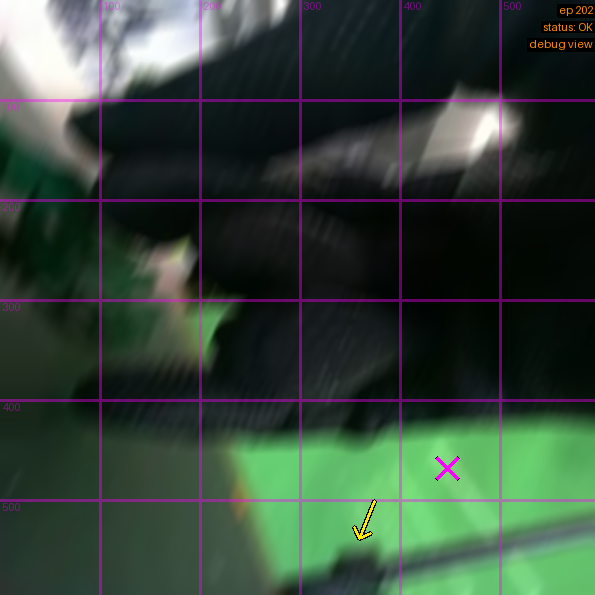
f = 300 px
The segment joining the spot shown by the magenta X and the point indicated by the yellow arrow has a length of 0.29 meters.
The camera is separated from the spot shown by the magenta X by 1.12 meters.
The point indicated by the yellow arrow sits 0.98 meters from the camera.
